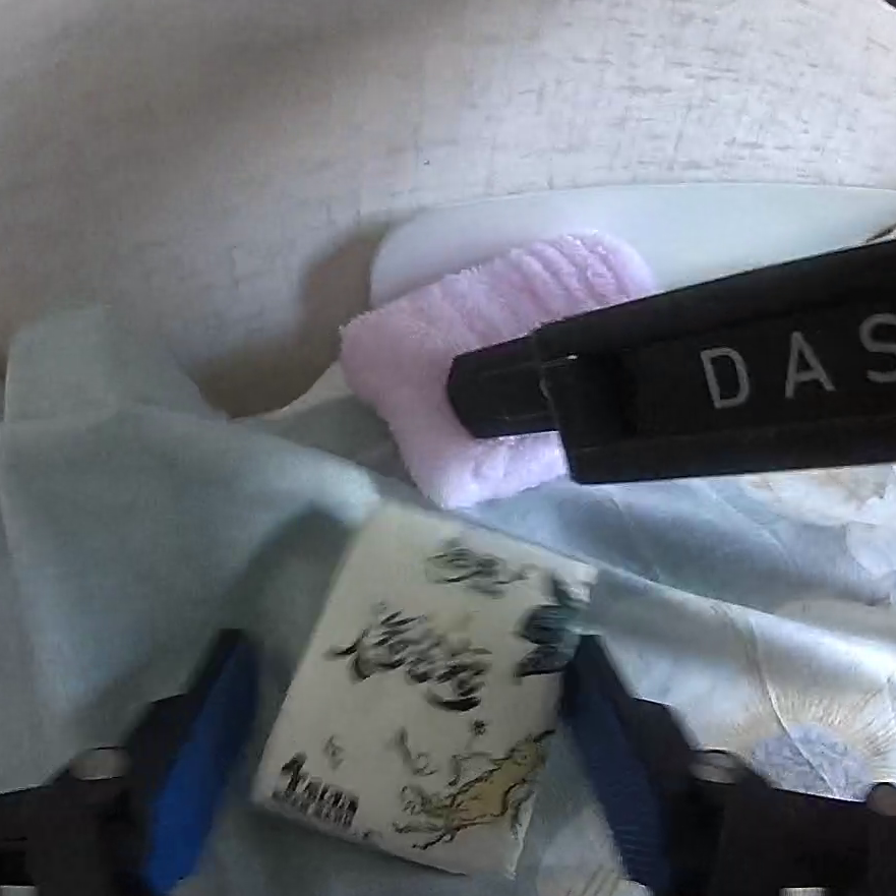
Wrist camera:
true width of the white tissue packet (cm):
4.6
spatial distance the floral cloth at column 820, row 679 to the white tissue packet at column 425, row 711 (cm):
9.8
